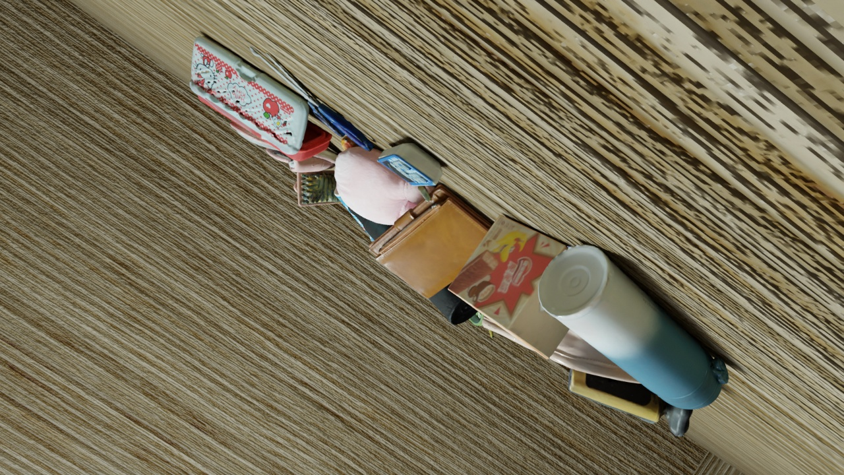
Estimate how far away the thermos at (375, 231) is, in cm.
83.2
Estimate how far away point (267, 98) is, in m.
0.774
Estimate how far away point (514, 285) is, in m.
0.547
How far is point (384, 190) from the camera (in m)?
0.732
